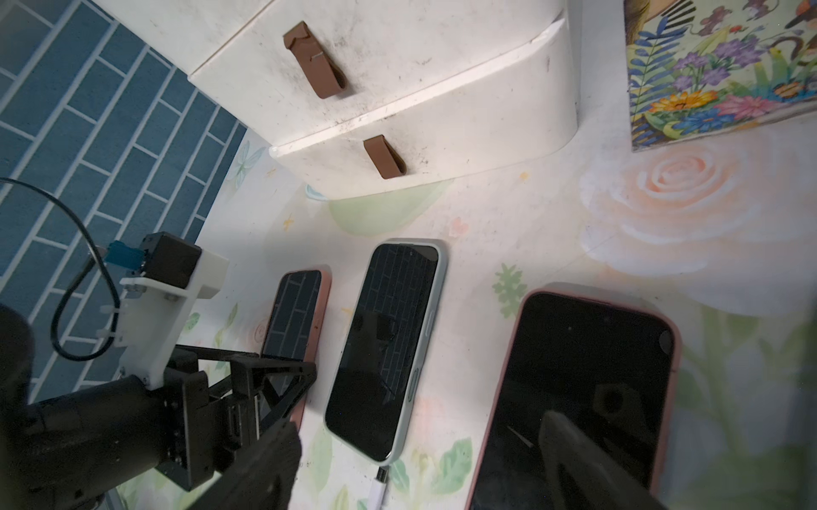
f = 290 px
Q: Would the hand remain short of the white plug near 382,481 following a 20 mm forward move along its axis? (Y/N)
A: Y
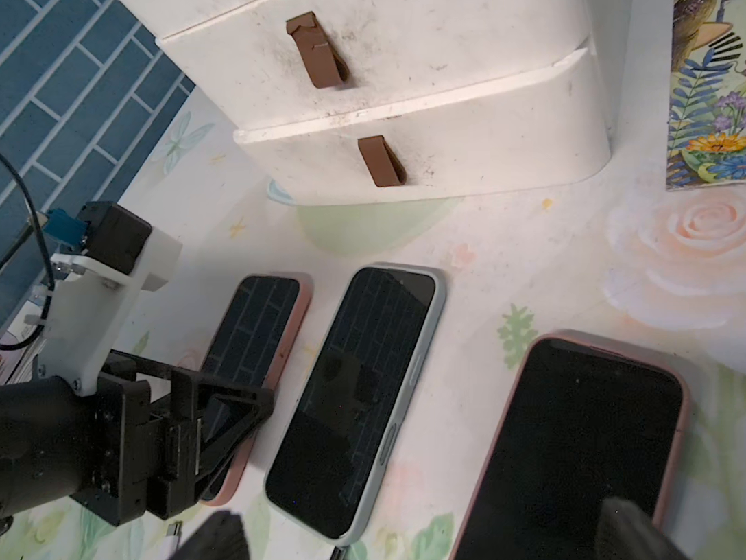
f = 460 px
Q: Would the hand remain short of the pale-green-cased phone near 359,390 following a 90 mm forward move along its axis? (Y/N)
A: Y
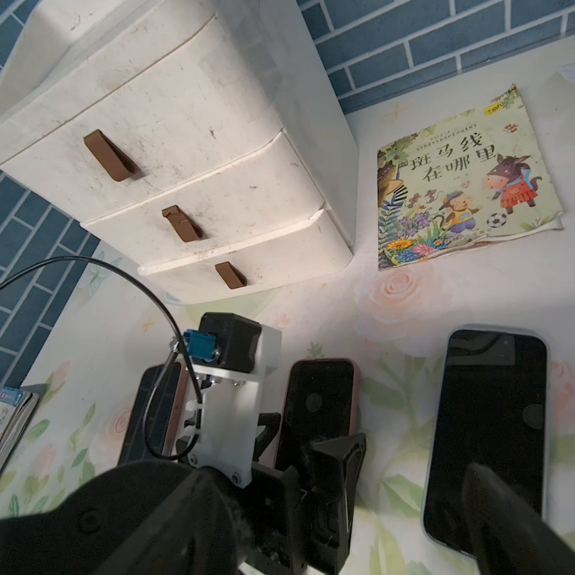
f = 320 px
Q: Would the hand remain short of the picture book near 463,174 following a 200 mm forward move along its axis? (Y/N)
A: Y
